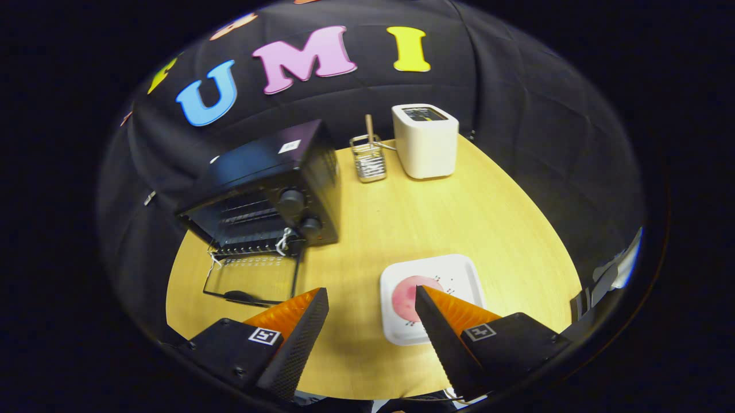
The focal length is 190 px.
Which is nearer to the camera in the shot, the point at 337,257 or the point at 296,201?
the point at 296,201

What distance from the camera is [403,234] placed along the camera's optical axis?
0.344 meters

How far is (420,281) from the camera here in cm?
27.2

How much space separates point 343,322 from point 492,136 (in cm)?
102.3

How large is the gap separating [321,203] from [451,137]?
317 millimetres

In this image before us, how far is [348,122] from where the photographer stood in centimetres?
65.3

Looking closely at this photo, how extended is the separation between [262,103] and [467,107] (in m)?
0.883

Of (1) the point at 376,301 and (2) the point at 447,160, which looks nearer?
(1) the point at 376,301

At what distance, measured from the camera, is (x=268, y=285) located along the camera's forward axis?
0.289 m

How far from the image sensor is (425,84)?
56.3 centimetres

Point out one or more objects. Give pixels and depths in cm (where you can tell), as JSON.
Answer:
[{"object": "white square plate", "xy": [459, 275], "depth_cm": 26.7}, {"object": "white pop-up toaster", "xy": [426, 140], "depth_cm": 36.4}, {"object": "wooden table", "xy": [413, 218], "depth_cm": 36.9}, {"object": "small wire holder", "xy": [368, 160]}, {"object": "black toaster oven", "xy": [270, 189], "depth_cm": 22.4}]

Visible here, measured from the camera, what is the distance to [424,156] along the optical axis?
401 millimetres

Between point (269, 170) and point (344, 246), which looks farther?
point (344, 246)

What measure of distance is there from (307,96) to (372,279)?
0.708 m

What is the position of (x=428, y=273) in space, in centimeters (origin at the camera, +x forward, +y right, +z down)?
(27.9, 8.9, 11.0)

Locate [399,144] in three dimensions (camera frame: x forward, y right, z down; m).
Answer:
(0.467, 0.073, -0.212)

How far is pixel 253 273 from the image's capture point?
0.310m

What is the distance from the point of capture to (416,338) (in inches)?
8.07
